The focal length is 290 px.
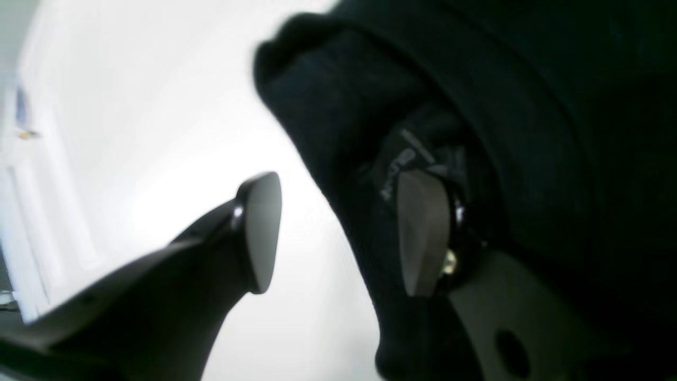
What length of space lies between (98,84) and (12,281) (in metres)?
0.87

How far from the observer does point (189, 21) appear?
0.697ft

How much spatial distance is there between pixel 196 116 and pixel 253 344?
0.20 meters

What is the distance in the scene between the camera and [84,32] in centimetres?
32.7

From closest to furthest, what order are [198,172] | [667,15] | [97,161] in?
[667,15], [198,172], [97,161]

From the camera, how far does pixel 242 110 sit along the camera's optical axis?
199 millimetres

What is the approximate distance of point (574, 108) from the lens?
0.09 m

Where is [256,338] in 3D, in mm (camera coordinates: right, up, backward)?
(-77, -126, -249)

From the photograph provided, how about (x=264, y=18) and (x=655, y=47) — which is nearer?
(x=655, y=47)

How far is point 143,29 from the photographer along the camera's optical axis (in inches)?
9.93

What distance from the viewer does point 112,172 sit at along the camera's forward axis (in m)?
0.36

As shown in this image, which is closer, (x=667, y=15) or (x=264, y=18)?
(x=667, y=15)

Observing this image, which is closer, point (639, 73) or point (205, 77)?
point (639, 73)

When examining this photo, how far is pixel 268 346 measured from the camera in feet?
0.79

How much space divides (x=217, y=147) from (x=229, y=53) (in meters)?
0.07

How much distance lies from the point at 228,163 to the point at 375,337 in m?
0.16

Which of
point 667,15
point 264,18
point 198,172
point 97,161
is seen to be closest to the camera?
point 667,15

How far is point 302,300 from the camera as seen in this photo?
0.21 meters

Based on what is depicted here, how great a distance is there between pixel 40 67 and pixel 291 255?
0.57 m

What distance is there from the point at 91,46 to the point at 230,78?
26.1 centimetres

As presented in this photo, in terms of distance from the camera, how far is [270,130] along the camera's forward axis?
0.615ft

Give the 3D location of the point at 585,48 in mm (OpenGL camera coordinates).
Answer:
(75, 45, -89)

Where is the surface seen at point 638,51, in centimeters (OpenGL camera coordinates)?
(9.2, 4.5, -8.8)
